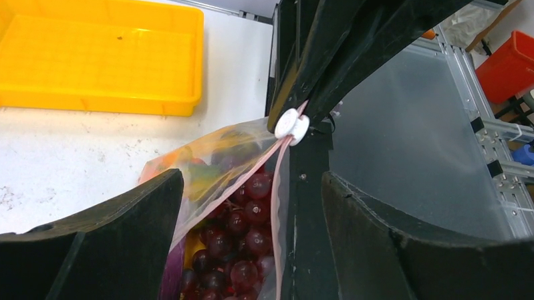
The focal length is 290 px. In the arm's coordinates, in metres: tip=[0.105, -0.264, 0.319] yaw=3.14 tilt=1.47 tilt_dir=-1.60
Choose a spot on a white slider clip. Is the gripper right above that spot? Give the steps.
White slider clip: pixel (293, 124)
Spot straight below the gripper: (251, 176)
Offset right in the image ≈ 0.013 m
Offset up in the image ≈ 0.012 m
Image right, in the arm's axes = (cos(yaw), sin(yaw)) = (cos(3.14), sin(3.14)) = (-1.000, 0.002)
Image up, in the arm's axes = (-sin(yaw), cos(yaw)) = (-0.002, -1.000)
Move = offset right · image right + offset up · image up = 0.013 · (-1.000, 0.002) + 0.012 · (-0.002, -1.000) = (-0.013, -0.012) m
Target = tip + move = (0.105, -0.264) + (-0.013, -0.012) = (0.092, -0.276) m
Length of the move = √((-0.013)² + (-0.012)²) = 0.018 m
Lined up (within 0.02 m)? 0.018 < 0.02, so yes
